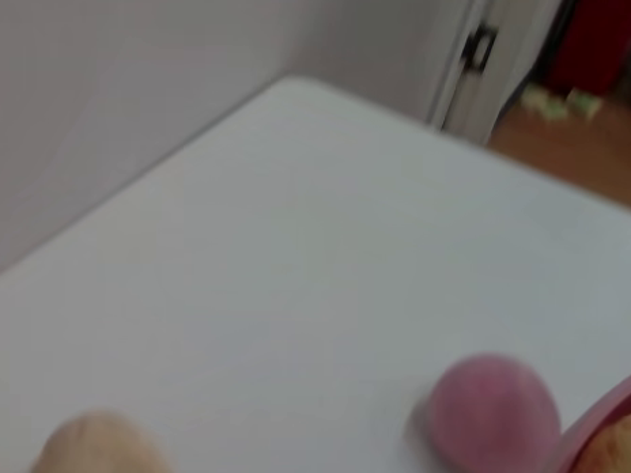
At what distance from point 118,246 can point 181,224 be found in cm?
4.7

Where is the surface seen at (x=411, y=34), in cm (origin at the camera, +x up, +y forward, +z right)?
(25.0, 104.0, 11.8)

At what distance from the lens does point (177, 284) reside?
479 mm

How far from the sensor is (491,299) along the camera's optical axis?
1.734 feet

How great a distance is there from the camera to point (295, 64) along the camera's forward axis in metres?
0.736

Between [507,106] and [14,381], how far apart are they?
1.909 meters

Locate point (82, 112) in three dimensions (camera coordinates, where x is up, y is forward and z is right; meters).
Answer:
(0.071, 0.466, -0.133)

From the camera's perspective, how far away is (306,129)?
657mm

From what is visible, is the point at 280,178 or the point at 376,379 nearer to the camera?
the point at 376,379

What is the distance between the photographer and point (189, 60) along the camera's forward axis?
0.556 metres

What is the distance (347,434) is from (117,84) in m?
0.242

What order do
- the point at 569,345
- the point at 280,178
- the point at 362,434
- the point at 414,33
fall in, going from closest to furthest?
the point at 362,434, the point at 569,345, the point at 280,178, the point at 414,33

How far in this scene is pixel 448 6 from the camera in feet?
3.783

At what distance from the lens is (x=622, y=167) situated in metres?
2.072

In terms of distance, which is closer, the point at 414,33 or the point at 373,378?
the point at 373,378

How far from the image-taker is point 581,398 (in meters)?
0.472

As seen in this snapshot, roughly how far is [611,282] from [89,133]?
1.157 feet

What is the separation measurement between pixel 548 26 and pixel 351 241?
5.610 ft

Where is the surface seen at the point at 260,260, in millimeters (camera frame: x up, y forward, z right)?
(-15, 513, -34)

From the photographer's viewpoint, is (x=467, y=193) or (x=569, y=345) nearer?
(x=569, y=345)

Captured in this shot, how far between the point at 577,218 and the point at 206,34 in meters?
0.301

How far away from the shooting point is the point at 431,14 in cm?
109.5

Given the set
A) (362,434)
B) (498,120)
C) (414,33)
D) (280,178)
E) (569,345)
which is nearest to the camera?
(362,434)
